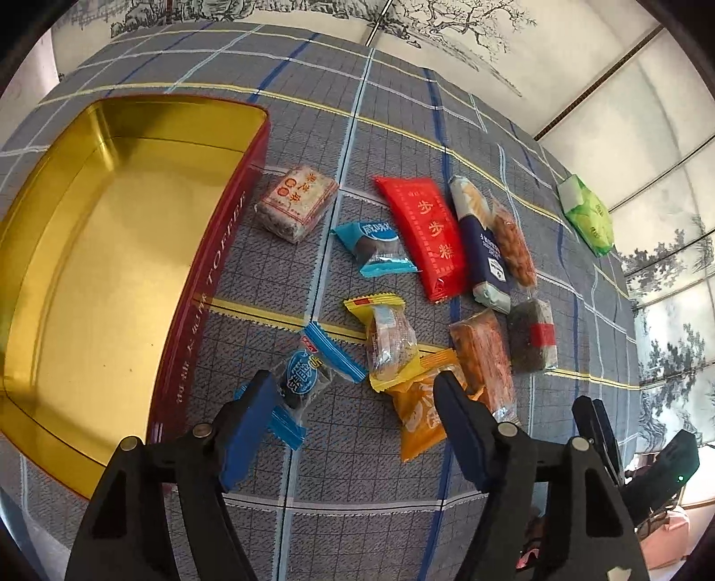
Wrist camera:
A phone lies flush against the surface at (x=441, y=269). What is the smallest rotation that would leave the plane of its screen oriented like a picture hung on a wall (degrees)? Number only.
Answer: 82
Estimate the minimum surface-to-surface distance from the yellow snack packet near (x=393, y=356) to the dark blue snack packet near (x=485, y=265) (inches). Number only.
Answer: 2.4
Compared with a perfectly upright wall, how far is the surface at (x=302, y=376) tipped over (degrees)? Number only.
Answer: 72
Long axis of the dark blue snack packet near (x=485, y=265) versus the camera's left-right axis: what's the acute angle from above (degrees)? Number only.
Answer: 80
